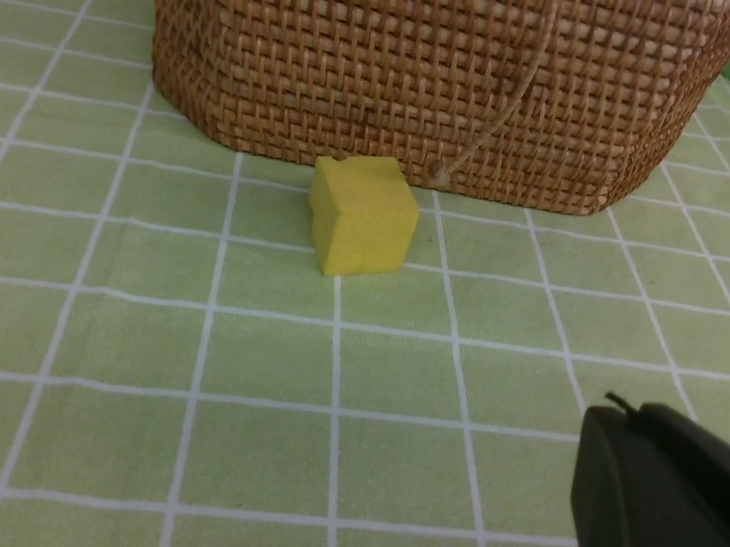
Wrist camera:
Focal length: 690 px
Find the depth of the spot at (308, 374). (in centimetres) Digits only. 24.7
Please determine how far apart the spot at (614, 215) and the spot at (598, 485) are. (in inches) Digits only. 11.9
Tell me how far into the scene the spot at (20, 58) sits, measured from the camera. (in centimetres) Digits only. 34.2
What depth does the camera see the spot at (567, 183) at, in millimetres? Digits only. 333
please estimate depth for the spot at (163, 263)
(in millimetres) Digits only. 268
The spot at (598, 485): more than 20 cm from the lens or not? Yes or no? no
